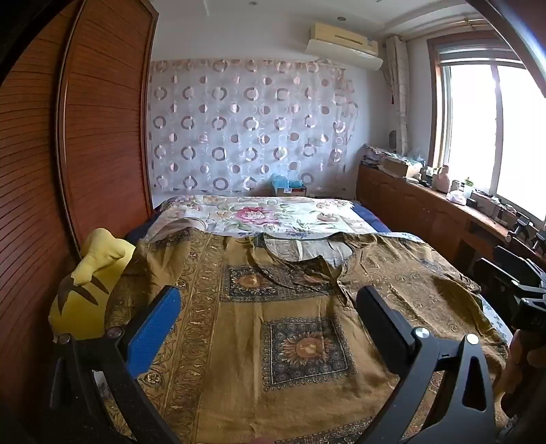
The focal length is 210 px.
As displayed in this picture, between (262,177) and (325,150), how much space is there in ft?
2.44

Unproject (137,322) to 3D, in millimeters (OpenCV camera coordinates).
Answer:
(-52, 37, 67)

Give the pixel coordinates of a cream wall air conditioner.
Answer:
(345, 46)

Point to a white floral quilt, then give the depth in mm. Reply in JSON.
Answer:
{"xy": [259, 215], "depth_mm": 1308}

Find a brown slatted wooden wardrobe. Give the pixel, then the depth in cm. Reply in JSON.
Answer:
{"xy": [102, 137], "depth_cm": 62.7}

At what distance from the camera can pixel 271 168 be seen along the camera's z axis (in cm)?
213.8

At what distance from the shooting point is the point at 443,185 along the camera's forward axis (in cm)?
128.9

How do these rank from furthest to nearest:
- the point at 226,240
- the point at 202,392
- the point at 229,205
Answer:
the point at 229,205, the point at 226,240, the point at 202,392

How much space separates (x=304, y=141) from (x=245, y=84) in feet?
2.80

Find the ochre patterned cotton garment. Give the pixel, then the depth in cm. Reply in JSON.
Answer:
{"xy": [290, 342], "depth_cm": 22.0}

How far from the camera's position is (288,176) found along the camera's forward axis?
2.19 m

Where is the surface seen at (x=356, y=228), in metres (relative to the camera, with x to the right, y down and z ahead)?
(0.539, -0.009, 1.195)

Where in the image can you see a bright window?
(491,130)

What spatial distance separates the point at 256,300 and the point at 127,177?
3.377 feet

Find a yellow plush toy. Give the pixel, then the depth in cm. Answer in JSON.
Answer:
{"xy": [92, 283], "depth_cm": 37.1}

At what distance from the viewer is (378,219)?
1355mm

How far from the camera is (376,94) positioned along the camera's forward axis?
185.4 cm

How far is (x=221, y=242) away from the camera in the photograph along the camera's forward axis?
0.40 meters

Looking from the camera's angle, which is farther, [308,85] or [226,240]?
[308,85]

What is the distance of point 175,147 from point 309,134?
4.572ft

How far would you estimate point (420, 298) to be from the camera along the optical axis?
0.27 metres

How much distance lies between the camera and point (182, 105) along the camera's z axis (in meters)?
1.71

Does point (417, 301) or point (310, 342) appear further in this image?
point (417, 301)
